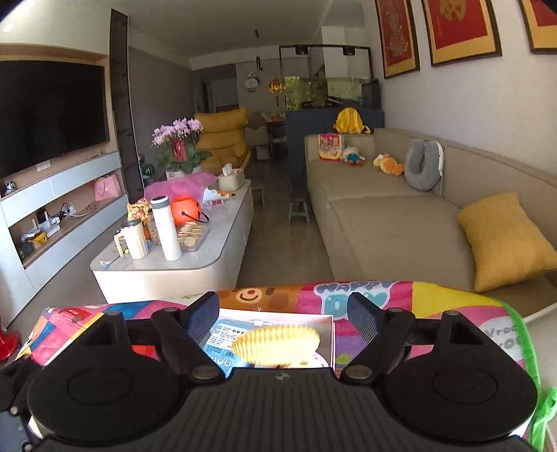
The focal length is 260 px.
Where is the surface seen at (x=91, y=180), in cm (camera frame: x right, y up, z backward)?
(-204.9, 57.2, -218.6)

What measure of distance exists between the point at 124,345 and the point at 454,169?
4.486ft

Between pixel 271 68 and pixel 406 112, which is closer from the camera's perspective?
pixel 406 112

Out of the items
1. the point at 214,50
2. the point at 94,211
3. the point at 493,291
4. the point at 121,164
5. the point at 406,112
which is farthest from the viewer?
the point at 214,50

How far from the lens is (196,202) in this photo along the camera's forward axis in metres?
1.116

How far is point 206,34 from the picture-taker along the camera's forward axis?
3.510 m

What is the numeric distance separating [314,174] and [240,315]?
155.0 cm

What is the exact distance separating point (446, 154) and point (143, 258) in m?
1.467

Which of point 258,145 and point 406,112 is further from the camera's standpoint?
point 258,145

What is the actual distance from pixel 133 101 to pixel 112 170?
3.858ft

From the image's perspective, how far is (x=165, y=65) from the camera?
138.94 inches

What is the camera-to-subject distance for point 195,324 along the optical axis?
0.328 ft

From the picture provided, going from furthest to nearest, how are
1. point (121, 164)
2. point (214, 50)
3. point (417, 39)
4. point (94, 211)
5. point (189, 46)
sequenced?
point (214, 50) > point (189, 46) > point (121, 164) > point (94, 211) > point (417, 39)

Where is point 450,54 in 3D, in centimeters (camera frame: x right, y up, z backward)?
(101.4, 108.5, -102.5)

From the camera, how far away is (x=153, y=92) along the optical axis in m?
3.234

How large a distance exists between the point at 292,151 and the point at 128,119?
2.147 metres

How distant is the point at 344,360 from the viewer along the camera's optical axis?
32.6 cm

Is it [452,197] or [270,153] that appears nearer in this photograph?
[452,197]

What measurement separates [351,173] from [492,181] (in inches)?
37.23

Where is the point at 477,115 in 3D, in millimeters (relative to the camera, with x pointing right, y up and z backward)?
(1055, 646, -998)

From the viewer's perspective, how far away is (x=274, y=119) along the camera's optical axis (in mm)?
4157

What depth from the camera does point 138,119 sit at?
114.83 inches

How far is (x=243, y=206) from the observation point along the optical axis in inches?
56.53
